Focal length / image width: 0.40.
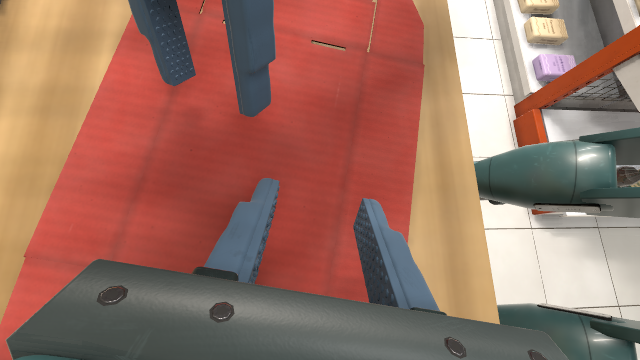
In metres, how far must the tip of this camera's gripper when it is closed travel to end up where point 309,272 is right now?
0.060

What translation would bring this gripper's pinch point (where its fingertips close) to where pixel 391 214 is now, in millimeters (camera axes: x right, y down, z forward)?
(54, 12, 48)

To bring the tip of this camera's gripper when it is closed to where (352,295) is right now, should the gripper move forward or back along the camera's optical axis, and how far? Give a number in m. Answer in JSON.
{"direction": "forward", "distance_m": 0.032}

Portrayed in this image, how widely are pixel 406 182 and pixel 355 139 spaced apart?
0.168 feet

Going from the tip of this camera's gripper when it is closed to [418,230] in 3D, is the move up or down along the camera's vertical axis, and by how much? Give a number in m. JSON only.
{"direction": "down", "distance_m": 0.024}

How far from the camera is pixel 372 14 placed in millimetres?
243

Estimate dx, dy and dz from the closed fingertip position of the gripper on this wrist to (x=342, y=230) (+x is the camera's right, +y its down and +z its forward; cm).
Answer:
(1.7, 2.3, 4.2)

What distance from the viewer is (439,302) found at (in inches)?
7.50

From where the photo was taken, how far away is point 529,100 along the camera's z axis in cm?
114.2

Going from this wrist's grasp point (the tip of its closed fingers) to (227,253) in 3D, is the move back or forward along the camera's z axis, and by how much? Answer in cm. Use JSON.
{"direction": "back", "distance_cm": 6.6}

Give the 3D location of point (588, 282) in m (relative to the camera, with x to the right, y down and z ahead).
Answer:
(1.049, 0.400, 1.058)

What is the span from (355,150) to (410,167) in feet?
0.147

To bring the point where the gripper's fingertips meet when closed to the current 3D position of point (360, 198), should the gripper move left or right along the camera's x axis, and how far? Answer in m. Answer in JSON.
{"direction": "right", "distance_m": 0.031}

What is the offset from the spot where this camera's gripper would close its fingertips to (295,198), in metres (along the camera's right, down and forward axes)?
(-0.017, 0.000, 0.044)

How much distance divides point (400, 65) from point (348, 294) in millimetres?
190

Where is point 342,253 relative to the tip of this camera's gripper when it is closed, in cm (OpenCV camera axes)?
(1.7, 3.8, 3.8)

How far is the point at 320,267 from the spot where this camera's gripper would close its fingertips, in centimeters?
5.8

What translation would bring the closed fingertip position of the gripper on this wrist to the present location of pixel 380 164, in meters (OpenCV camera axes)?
(0.048, -0.026, 0.057)

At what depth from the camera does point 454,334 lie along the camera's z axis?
0.062 metres

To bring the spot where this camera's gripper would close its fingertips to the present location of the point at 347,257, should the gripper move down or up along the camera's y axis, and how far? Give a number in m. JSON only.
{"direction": "down", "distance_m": 0.041}
